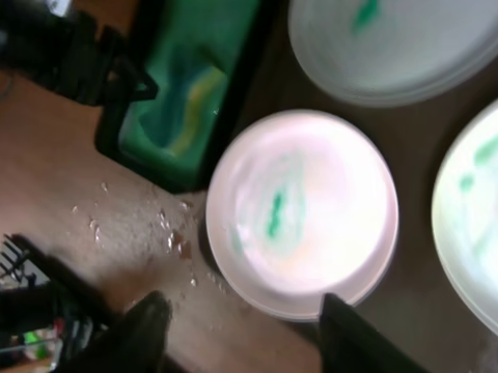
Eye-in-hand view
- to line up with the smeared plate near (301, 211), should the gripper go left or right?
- right
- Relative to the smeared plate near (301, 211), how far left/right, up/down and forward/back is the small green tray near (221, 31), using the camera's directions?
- 8 cm left, then 21 cm up, then 7 cm forward
